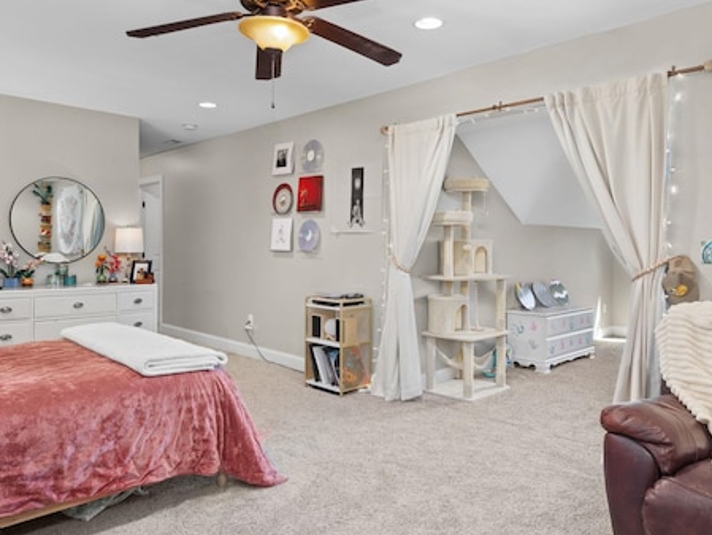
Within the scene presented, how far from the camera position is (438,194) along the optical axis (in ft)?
13.7

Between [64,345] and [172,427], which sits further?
[64,345]

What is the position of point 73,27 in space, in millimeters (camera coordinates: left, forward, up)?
(1599, 3219, 1358)

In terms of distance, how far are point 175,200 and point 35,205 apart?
7.05ft

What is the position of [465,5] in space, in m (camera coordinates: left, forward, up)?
(-0.57, 2.95, 1.36)

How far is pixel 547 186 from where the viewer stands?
4.97 meters

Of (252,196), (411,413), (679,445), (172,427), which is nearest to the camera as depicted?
(679,445)

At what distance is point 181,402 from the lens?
2540 millimetres

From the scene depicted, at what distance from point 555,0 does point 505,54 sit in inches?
31.5

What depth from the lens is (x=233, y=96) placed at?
4649mm

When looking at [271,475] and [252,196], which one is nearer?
[271,475]

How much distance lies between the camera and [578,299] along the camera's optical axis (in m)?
6.50

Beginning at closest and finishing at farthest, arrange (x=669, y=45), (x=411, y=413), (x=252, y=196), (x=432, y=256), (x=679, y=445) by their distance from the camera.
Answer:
(x=679, y=445) < (x=669, y=45) < (x=411, y=413) < (x=432, y=256) < (x=252, y=196)

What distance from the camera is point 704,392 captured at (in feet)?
7.06

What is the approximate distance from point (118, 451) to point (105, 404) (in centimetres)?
20

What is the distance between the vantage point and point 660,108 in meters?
3.04

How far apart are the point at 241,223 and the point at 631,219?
3.88 meters

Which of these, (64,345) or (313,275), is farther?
(313,275)

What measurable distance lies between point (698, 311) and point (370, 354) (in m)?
2.67

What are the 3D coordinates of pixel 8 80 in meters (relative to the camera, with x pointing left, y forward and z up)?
(2.56, 4.20, 1.38)

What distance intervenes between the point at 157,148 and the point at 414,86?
3.80m

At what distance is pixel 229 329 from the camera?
6128 mm

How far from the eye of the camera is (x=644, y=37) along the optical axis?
3.16 m
